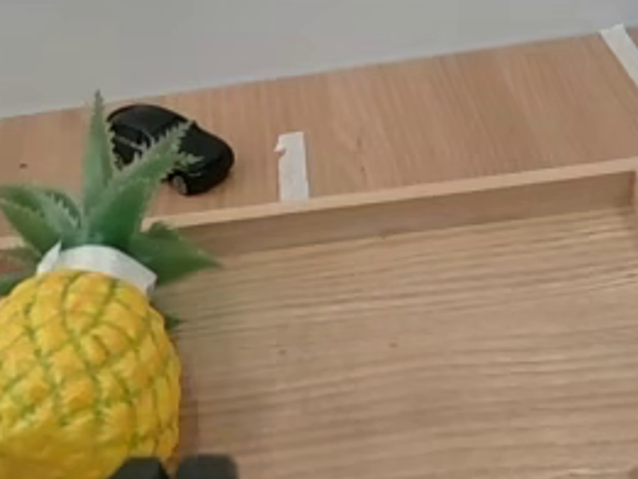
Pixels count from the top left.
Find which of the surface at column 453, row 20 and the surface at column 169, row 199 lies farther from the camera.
surface at column 453, row 20
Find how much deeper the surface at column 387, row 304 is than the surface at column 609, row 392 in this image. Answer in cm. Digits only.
4.4
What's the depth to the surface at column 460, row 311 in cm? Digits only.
31.2
